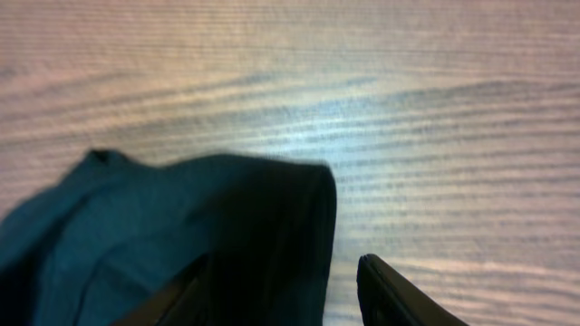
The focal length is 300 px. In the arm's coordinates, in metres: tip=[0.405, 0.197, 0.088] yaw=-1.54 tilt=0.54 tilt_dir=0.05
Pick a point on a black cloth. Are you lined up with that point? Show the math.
Black cloth: at (103, 236)
Spot straight below the gripper: (289, 234)
Gap right in the picture ≈ -0.118 m
Gap up in the picture ≈ -0.003 m
Picture right, in the arm's axes = (cos(yaw), sin(yaw)) = (cos(-1.54), sin(-1.54)) = (0.031, -1.000)
Picture up, in the arm's axes = (-sin(yaw), cos(yaw)) = (1.000, 0.031)
Move = gap right · picture right + gap up · picture up = -0.118 · (0.031, -1.000) + (-0.003) · (1.000, 0.031) = (-0.007, 0.118) m
Goal = tip + move = (0.405, 0.197) + (-0.007, 0.118) = (0.398, 0.315) m
Distance to move = √((-0.007)² + 0.118²) = 0.118 m
Lined up (within 0.02 m)? 0.118 ≥ 0.02, so no
